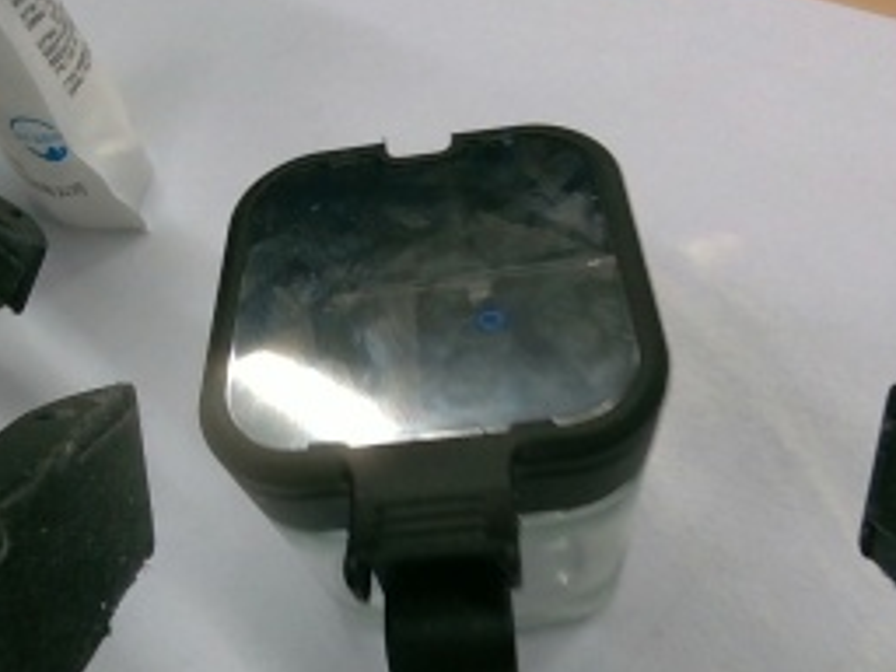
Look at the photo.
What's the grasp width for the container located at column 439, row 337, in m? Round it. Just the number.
0.07

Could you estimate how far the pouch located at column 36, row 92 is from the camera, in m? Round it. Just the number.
0.23

